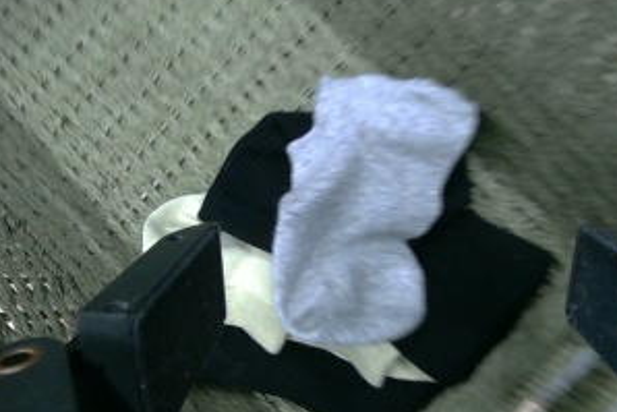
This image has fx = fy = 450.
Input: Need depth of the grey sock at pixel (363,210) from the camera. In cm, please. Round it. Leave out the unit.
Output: 18
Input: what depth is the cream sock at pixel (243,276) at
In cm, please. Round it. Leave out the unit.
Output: 21
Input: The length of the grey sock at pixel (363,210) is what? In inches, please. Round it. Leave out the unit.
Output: 4
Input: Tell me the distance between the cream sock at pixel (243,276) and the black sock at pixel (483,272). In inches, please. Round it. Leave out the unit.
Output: 4
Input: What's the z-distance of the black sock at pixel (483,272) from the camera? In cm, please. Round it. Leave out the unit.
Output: 20
